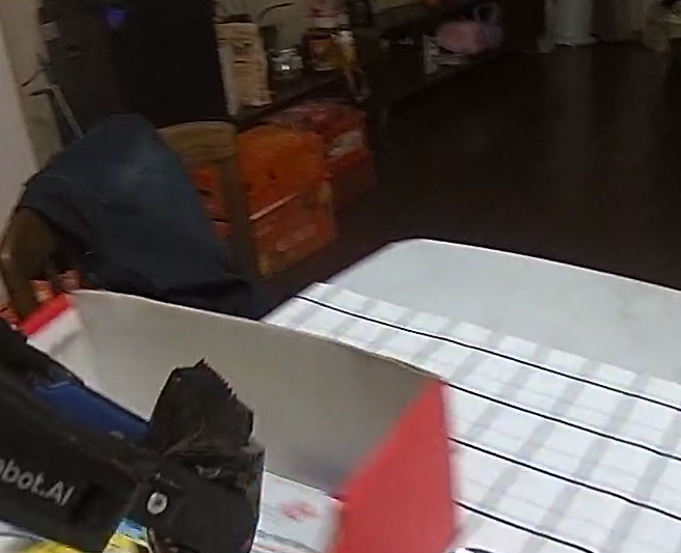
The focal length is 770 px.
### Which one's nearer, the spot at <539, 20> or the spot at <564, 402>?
Of the spot at <564, 402> and the spot at <539, 20>, the one nearer the lens is the spot at <564, 402>.

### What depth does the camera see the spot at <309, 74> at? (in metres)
In camera coordinates, the spot at <309, 74> has a depth of 2.90 m.

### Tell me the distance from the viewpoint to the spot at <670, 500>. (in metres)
The distance between the camera and the spot at <670, 500> comes out to 0.40 m.

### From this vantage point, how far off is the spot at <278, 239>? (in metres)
The distance between the camera and the spot at <278, 239> comes out to 2.22 m.

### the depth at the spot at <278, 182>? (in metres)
The spot at <278, 182> has a depth from the camera of 2.20 m.

